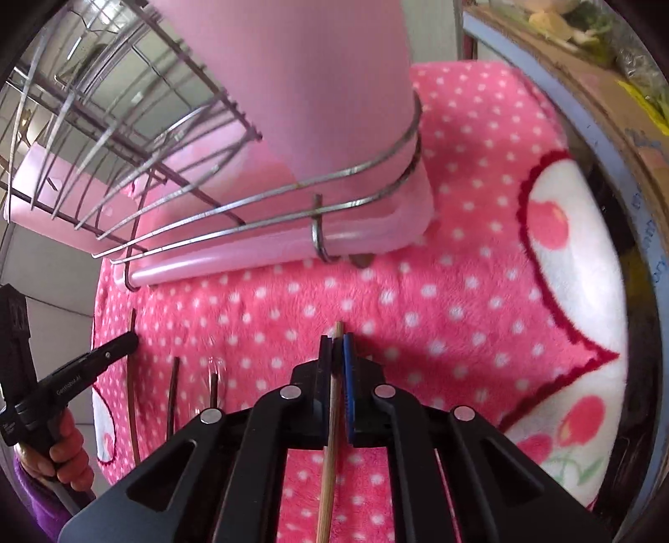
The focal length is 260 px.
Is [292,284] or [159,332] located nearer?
[292,284]

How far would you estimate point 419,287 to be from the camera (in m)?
0.124

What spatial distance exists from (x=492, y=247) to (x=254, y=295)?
14.0 centimetres

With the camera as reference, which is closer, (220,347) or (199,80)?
(220,347)

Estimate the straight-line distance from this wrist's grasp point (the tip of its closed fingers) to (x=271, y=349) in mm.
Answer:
39

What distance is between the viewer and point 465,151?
0.132 m

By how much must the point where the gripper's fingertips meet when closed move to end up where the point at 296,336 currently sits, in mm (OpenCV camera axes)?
(-22, -3, 8)

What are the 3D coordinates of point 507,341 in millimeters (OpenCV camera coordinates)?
(82, 31, 100)

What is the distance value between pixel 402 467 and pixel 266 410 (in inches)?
1.69

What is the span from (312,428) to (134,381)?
21.9 cm

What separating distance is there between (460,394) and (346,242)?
0.088 m

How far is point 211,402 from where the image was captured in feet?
0.460

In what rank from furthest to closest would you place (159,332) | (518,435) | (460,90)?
1. (159,332)
2. (460,90)
3. (518,435)

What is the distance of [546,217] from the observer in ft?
0.347

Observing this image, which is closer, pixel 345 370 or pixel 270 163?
pixel 345 370

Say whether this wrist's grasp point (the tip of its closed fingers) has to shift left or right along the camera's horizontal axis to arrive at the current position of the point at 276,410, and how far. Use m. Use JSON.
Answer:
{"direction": "left", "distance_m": 0.019}

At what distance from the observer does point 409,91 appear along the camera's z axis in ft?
0.207

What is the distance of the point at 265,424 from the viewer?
0.062m

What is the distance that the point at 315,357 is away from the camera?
0.131 metres

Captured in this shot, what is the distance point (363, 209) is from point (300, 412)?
79 millimetres

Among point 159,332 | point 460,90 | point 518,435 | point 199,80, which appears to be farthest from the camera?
point 199,80

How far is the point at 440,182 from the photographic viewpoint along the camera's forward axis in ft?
0.438

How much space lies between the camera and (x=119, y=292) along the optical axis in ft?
0.702

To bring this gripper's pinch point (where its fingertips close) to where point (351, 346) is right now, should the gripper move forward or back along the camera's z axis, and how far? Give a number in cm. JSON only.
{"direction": "back", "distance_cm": 2.0}

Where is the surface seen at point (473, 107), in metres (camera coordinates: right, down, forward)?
(0.097, -0.119, 0.134)

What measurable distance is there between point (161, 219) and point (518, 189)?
0.284m

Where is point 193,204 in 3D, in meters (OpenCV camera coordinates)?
(-0.119, -0.060, 0.188)
